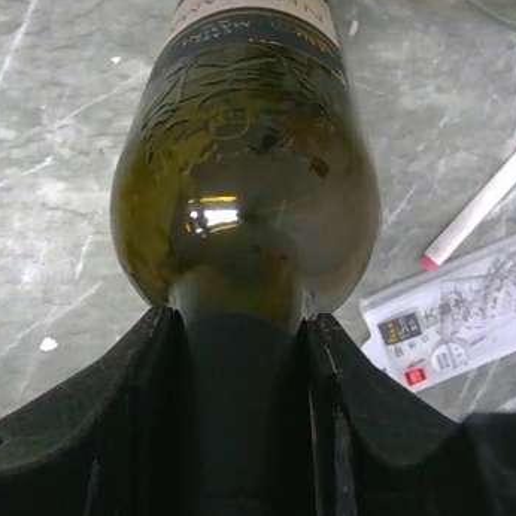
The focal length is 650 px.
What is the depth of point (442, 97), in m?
0.369
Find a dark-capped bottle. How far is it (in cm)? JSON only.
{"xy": [243, 194], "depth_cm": 14.2}
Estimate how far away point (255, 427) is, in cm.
10.6
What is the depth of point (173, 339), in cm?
13.1
